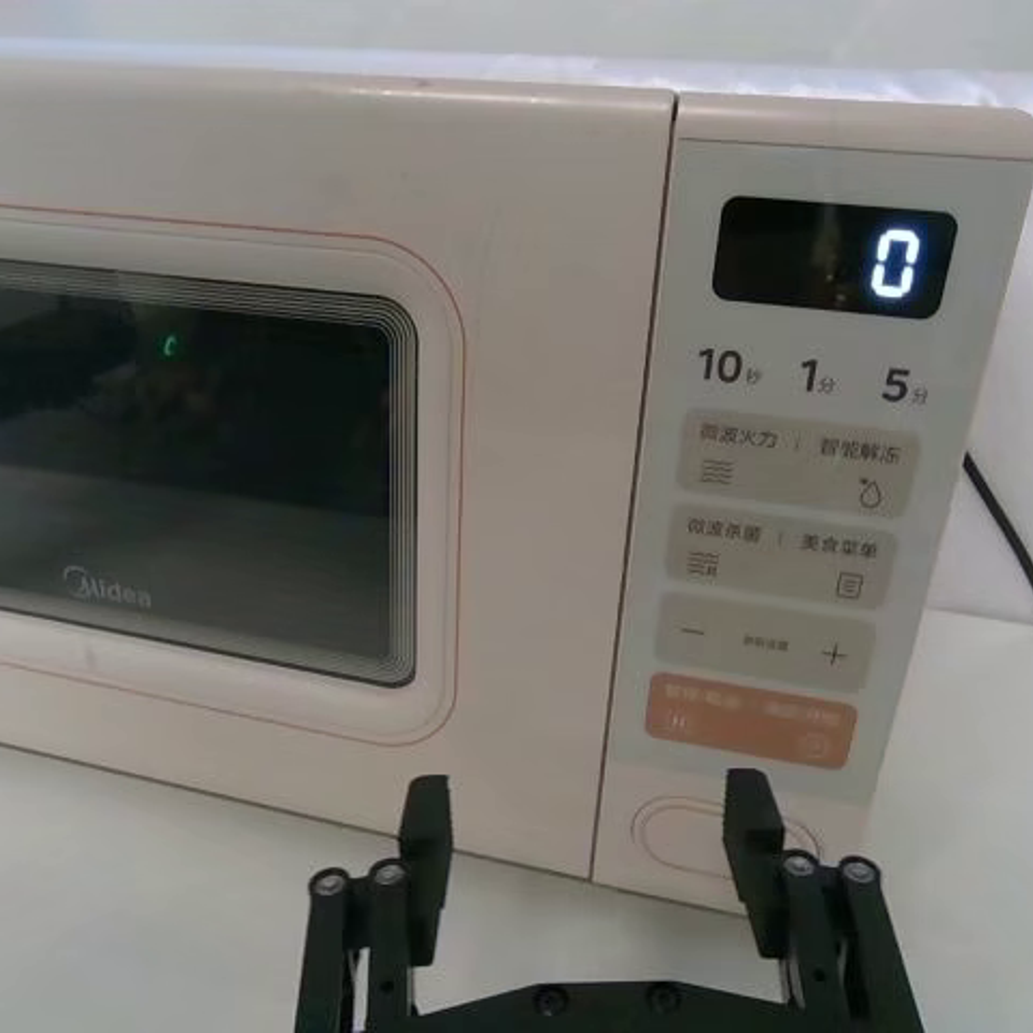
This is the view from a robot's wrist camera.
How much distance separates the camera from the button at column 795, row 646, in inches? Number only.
9.3

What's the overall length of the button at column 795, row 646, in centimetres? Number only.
5.8

